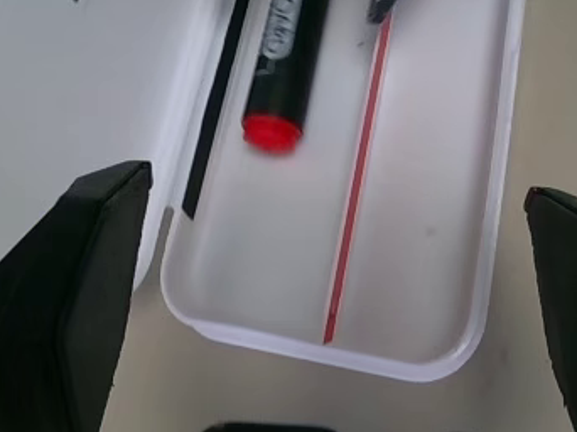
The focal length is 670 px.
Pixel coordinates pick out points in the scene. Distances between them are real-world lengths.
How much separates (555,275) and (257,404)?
9.7cm

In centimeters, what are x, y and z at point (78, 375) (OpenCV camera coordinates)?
(-2.8, 2.1, 8.9)

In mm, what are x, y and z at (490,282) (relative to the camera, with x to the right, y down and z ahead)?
(52, 17, 172)

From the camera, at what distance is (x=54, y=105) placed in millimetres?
164

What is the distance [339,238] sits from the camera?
18.2cm

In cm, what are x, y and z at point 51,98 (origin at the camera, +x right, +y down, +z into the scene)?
(-5.9, -2.9, 16.4)

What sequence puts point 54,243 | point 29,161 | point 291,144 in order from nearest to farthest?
point 54,243, point 29,161, point 291,144

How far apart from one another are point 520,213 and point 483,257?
0.055 feet

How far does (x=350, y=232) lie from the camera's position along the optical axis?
18.4 centimetres

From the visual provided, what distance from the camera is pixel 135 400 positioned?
188 mm

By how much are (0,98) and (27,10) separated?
0.02 m

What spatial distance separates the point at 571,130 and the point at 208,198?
0.341 feet

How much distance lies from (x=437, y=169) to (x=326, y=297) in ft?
0.15

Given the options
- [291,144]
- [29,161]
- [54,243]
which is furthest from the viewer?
[291,144]

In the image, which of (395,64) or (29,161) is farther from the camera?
(395,64)

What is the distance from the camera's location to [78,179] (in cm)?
11.1

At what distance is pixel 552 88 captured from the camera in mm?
185

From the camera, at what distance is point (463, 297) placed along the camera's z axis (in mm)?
173

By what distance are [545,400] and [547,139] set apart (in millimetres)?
69

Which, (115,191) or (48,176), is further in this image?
(48,176)

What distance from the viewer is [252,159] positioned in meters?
0.20

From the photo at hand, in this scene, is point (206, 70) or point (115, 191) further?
point (206, 70)

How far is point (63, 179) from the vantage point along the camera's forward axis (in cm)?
16.8
